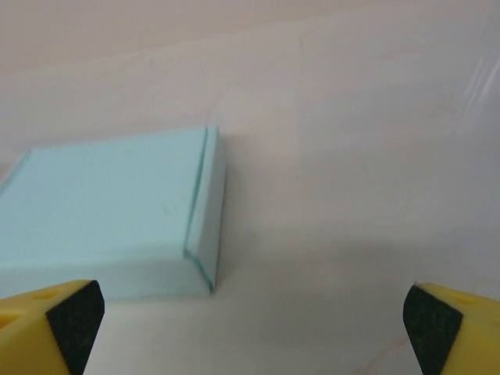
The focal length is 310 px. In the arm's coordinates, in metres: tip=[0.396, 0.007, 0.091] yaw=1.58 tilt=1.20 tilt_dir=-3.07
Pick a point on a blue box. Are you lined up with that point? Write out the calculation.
Blue box: pixel (101, 211)
Spot straight below the gripper: (278, 360)
Gap right in the image ≈ -0.096 m
Gap up in the image ≈ 0.072 m
Image right, in the arm's axes = (cos(yaw), sin(yaw)) = (cos(1.58), sin(1.58)) = (-0.009, 1.000)
Image up, in the arm's axes = (-sin(yaw), cos(yaw)) = (-1.000, -0.009)
Move = gap right × image right + gap up × image up = -0.096 × (-0.009, 1.000) + 0.072 × (-1.000, -0.009) = (-0.071, -0.097) m
Goal = tip + move = (0.396, 0.007) + (-0.071, -0.097) = (0.325, -0.090) m
Length of the move = √((-0.071)² + (-0.097)²) = 0.120 m
Lined up (within 0.02 m)? 0.120 ≥ 0.02, so no
